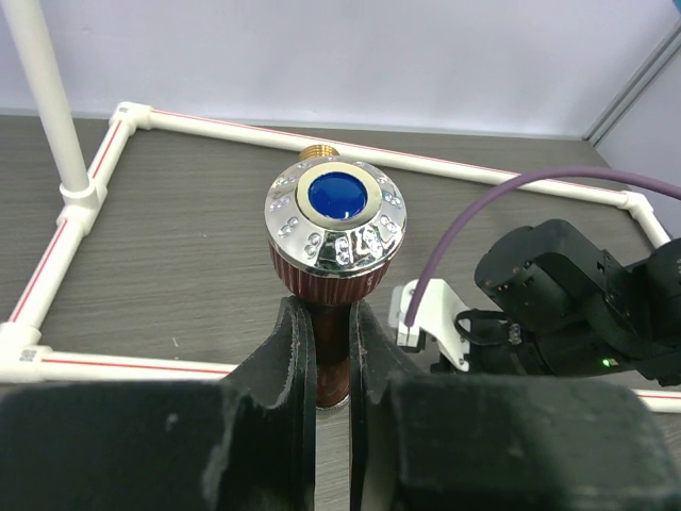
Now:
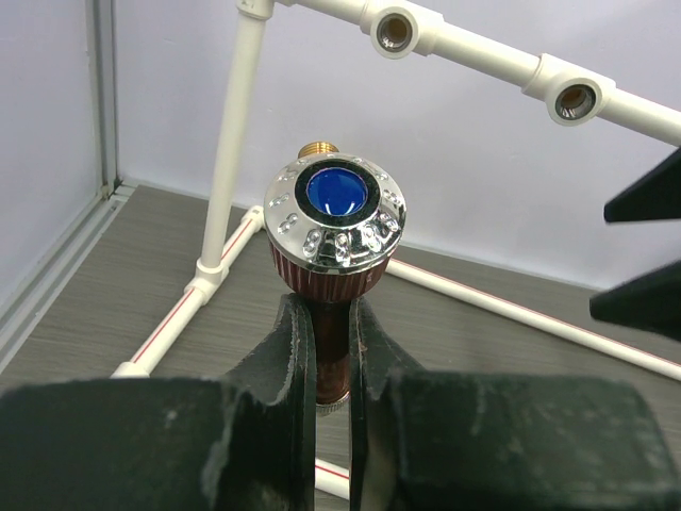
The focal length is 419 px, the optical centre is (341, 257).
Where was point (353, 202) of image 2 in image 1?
moved
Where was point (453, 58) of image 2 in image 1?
out of view
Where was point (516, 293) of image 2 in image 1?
[449, 157]
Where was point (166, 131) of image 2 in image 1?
out of view
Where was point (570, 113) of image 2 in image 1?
out of view
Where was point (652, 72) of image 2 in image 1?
out of view
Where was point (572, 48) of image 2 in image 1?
out of view
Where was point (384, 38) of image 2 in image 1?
out of view
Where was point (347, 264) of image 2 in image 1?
moved
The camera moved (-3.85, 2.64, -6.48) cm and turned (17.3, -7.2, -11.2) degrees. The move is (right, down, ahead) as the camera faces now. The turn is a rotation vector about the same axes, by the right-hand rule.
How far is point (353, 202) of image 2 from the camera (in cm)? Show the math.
Same point in image 1: it moved, so can't triangulate
Depth by eye ≈ 10.8 cm
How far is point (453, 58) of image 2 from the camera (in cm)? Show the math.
Same point in image 1: out of view, so can't triangulate
Depth by eye ≈ 34.2 cm
